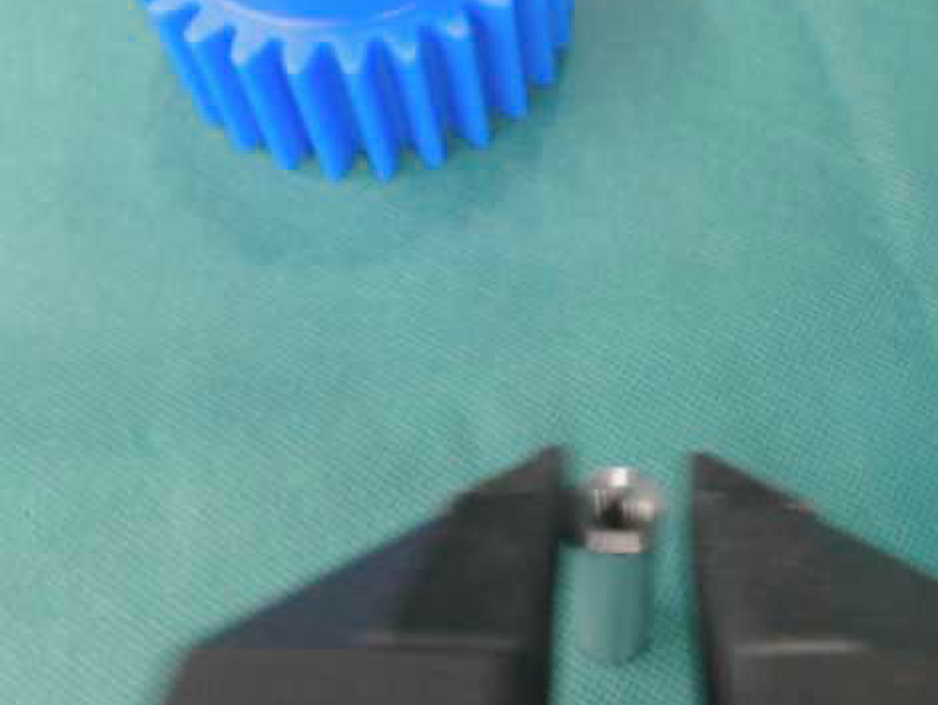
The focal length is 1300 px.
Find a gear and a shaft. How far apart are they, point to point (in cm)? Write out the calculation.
Gear: pixel (352, 38), depth ~ 21.6 cm
Shaft: pixel (617, 564), depth ~ 15.9 cm
Difference across the image ~ 9.4 cm
Depth difference = 21.6 - 15.9 = 5.7 cm
Distance = sqrt(difference across the image**2 + depth difference**2) = sqrt(9.4**2 + 5.7**2) = 11.0 cm
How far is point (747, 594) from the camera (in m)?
0.113
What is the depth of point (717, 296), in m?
0.228
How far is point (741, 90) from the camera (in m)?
0.248
